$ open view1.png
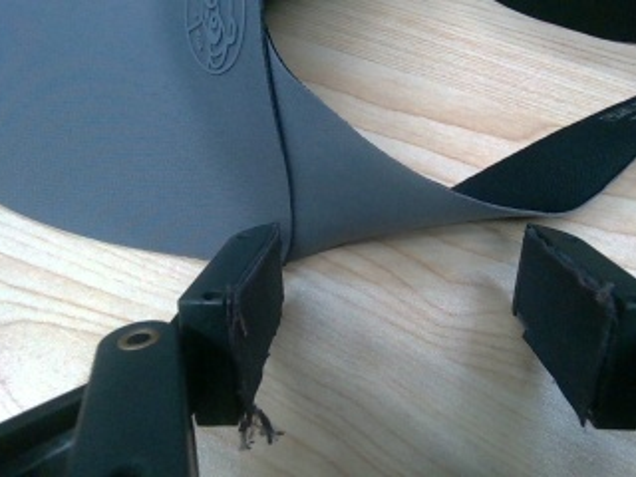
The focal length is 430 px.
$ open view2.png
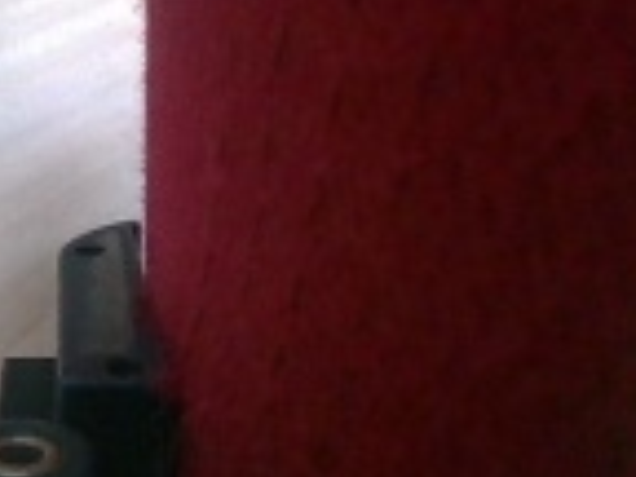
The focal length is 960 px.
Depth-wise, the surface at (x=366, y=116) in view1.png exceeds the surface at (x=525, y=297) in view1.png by 5.4 centimetres.
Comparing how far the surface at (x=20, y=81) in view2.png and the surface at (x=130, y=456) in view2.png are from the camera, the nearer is the surface at (x=130, y=456) in view2.png.
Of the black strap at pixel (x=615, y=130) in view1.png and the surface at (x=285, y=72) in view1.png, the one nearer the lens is the surface at (x=285, y=72) in view1.png.
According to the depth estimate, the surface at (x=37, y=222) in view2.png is 22.0 centimetres from the camera.
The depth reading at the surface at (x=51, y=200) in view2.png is 22.6 centimetres.
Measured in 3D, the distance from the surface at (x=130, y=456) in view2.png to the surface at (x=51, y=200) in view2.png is 15.3 centimetres.
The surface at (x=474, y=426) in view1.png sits 9.2 centimetres from the camera.
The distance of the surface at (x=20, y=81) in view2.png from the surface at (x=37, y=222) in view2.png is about 4.6 centimetres.
